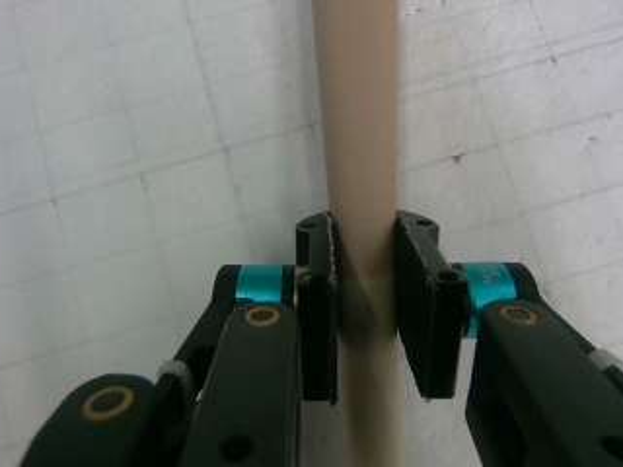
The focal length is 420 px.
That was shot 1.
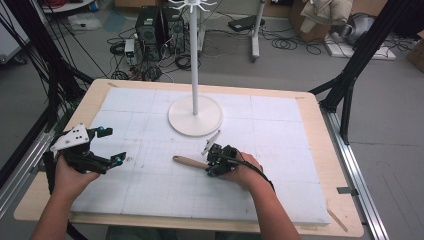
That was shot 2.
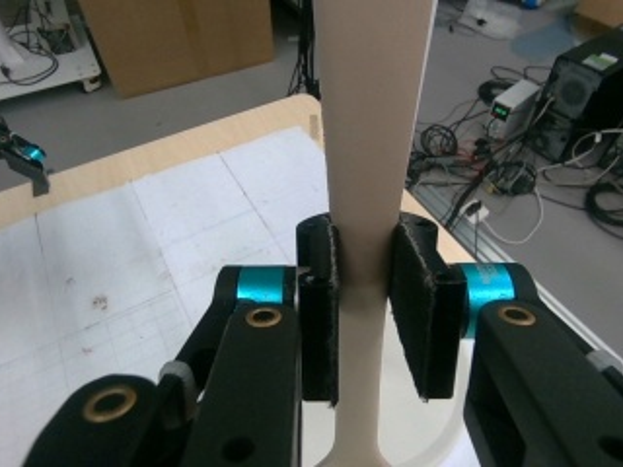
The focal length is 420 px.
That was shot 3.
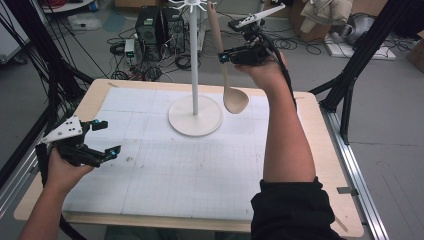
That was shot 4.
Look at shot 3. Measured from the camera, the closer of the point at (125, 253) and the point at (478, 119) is the point at (125, 253).
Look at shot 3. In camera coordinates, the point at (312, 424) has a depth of fifteen inches.
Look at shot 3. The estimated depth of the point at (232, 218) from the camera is twenty-one inches.
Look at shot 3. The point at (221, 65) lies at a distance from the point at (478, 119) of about forty-seven inches.
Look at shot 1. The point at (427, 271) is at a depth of three inches.
